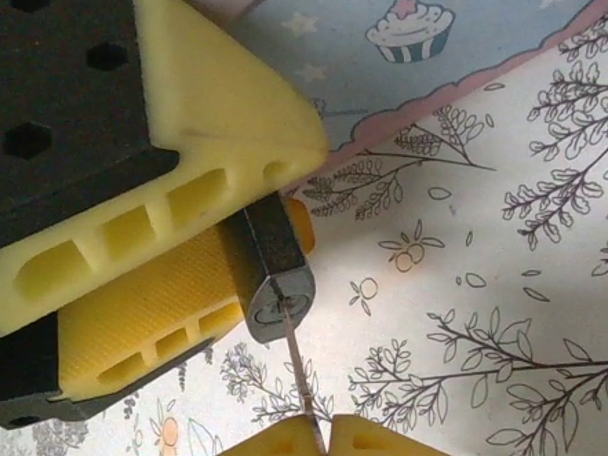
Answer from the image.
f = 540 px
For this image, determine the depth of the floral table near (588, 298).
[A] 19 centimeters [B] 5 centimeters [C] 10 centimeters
[C]

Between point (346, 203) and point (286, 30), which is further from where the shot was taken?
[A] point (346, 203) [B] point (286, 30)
[A]

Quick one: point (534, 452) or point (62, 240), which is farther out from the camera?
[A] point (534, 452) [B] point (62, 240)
[A]

